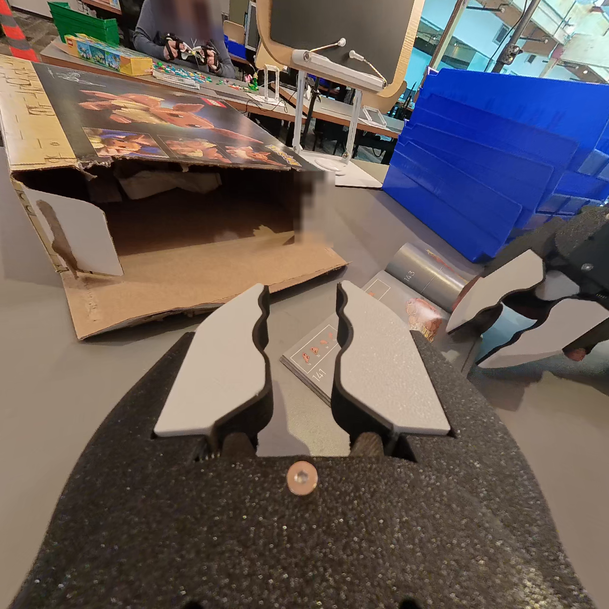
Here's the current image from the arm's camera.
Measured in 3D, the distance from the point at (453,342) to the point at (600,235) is 13.4 centimeters.
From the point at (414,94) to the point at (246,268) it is 568.8 centimeters.
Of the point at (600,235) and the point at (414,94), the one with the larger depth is the point at (414,94).
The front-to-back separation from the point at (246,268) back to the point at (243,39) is 267.5 centimeters.
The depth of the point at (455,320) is 22.9 centimeters.
